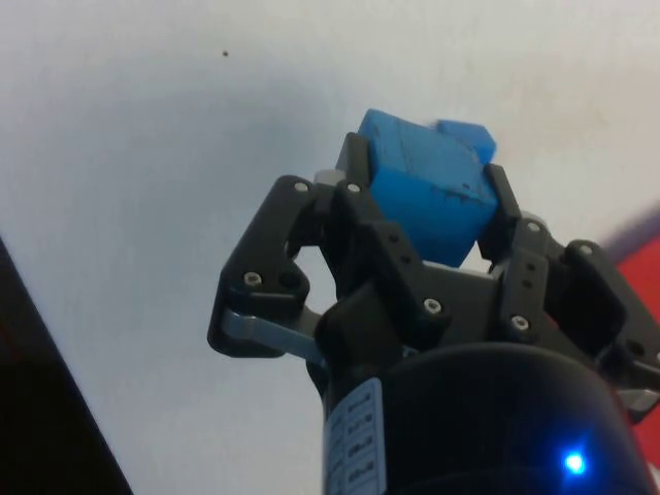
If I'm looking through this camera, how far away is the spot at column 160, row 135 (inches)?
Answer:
approximately 15.0 inches
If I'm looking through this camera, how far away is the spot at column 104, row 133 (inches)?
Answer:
approximately 14.9 inches
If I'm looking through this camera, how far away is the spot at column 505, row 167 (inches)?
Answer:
approximately 16.2 inches
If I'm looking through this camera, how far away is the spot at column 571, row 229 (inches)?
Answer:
approximately 17.4 inches
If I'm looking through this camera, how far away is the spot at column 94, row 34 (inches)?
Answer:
approximately 13.5 inches
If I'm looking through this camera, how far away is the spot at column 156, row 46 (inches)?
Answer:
approximately 13.8 inches
